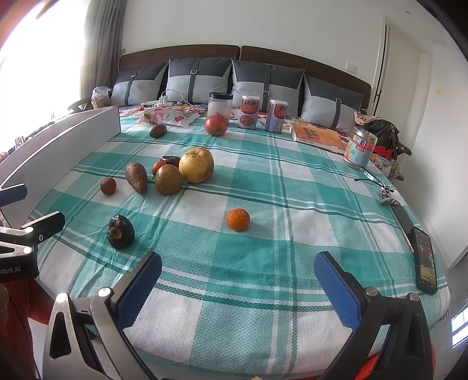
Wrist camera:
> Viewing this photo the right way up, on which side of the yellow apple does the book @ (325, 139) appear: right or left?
right
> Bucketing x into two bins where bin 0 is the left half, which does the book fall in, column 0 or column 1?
column 1
